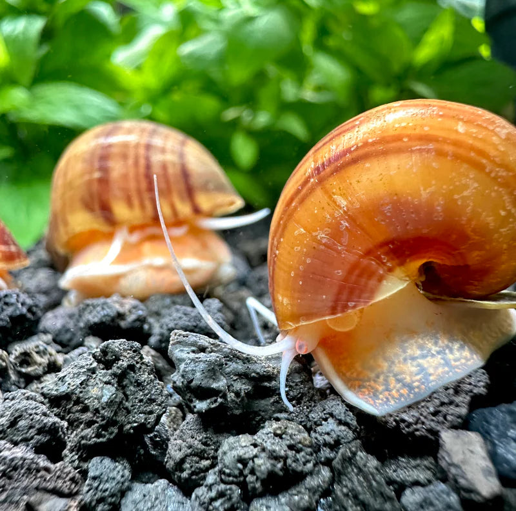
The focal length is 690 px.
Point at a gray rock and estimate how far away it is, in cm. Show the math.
Position in the image: (231, 380)
Edges: (169, 357), (313, 399)
Apparent span = √((313 - 169)² + (399 - 357)²) = 150 px
True span ≈ 2.0 cm
Distance = focal length · true span / apparent span = 690 · 2.0 / 150 = 9.2 cm
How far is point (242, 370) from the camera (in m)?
0.09
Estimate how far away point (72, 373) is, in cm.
9.2
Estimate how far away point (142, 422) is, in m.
0.09
